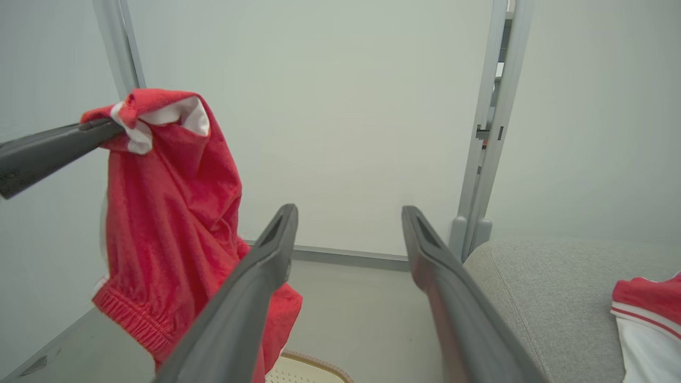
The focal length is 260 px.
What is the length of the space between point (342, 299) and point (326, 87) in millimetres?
588

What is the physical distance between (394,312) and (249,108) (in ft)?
2.266

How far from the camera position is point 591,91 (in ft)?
1.828

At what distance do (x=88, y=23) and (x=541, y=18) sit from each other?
3.294 ft

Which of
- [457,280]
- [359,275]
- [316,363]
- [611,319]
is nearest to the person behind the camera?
[457,280]

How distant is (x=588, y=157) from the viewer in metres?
0.608

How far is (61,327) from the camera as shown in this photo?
0.554 m

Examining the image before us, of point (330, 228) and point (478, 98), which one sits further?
point (330, 228)

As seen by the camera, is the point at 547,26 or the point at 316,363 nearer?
the point at 316,363

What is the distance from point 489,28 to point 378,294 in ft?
2.383

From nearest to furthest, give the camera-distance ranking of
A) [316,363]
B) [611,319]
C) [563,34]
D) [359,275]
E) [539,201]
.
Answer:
[611,319], [316,363], [563,34], [539,201], [359,275]

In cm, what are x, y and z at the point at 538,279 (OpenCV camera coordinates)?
(27.2, 12.2, 35.1)

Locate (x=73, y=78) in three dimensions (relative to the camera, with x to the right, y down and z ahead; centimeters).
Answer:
(-59.5, -24.9, 54.6)

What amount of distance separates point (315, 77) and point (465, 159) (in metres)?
0.439

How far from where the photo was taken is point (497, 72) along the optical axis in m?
0.593

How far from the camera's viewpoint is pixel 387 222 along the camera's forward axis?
30.78 inches

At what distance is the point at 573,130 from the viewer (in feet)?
1.951

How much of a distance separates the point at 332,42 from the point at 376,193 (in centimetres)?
40.9

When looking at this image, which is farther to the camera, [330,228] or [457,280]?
[330,228]

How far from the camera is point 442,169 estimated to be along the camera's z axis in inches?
27.34

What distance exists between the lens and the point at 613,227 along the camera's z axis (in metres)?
0.655

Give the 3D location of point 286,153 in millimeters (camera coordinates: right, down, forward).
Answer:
(-157, -105, 758)

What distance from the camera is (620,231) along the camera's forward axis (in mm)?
655
